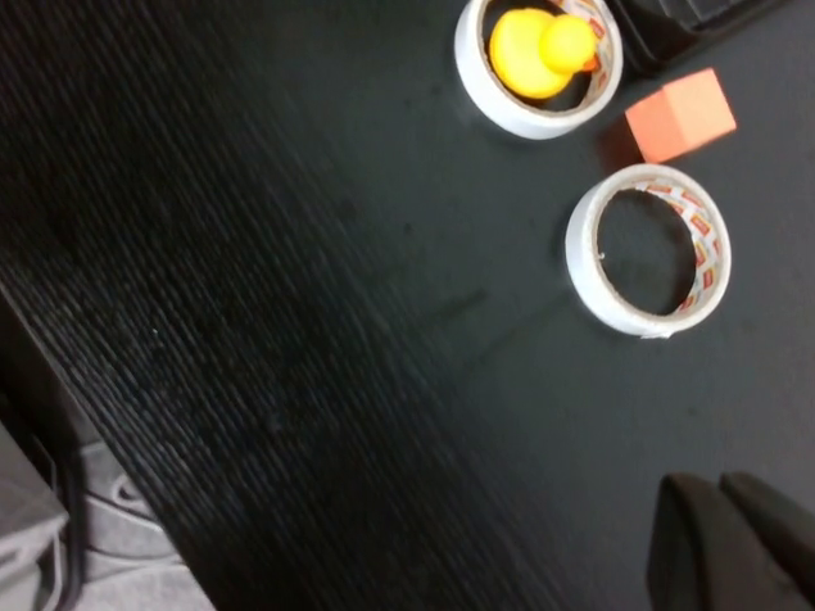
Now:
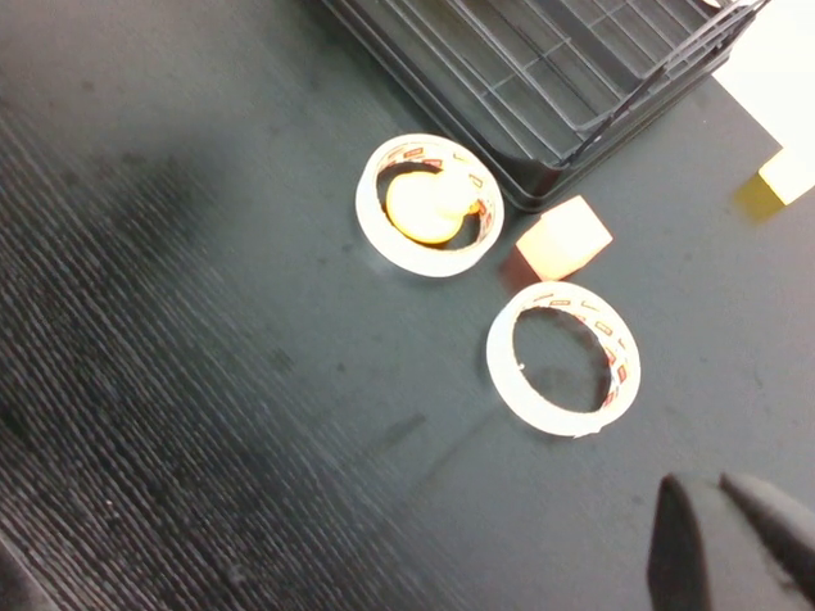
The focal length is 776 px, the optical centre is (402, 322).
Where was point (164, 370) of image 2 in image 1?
[223, 201]
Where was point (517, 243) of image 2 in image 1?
[627, 111]
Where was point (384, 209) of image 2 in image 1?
[486, 49]
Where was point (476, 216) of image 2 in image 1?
[588, 74]
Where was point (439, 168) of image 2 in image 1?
[558, 7]
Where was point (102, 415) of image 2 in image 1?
[154, 239]
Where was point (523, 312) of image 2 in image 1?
[616, 194]
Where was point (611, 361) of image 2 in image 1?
[699, 262]
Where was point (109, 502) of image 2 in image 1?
[155, 331]
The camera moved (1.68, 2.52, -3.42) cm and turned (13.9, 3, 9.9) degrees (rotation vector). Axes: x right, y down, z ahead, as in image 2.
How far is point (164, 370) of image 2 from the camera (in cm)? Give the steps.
Same point in image 1: (223, 201)
Lens distortion: small
Without the rotation = (223, 201) rotated by (-13.9, -3, -9.9) degrees = (178, 426)
Disparity in y = 426 - 370 = 56 px
Pixels from centre = 426 - 322 = 104 px
Depth = (focal length × move down - pixels from centre × move ahead) / disparity = (776 × 2.52 - 104 × (-3.42)) / 56 = (1955.52 - (-355.68)) / 56 = 2311.2 / 56 = 41.3 cm
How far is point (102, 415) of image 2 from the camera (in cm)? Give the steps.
Same point in image 1: (154, 239)
Lens distortion: small
Without the rotation = (154, 239) rotated by (-13.9, -3, -9.9) degrees = (111, 477)
Disparity in y = 477 - 415 = 62 px
Pixels from centre = 477 - 322 = 155 px
Depth = (focal length × move down - pixels from centre × move ahead) / disparity = (776 × 2.52 - 155 × (-3.42)) / 62 = (1955.52 - (-530.1)) / 62 = 2485.62 / 62 = 40.1 cm
